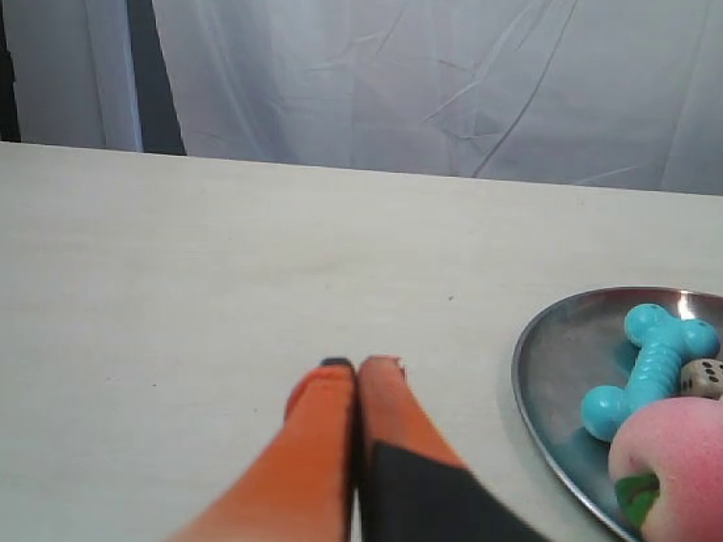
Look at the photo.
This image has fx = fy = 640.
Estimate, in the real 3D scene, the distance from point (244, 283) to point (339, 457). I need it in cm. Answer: ~41.3 cm
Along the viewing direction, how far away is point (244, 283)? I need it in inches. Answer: ~19.2 in
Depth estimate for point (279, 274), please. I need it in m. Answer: ~0.504 m
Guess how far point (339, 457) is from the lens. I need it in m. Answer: ~0.084 m
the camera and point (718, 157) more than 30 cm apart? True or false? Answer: true
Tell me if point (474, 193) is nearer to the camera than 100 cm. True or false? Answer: true
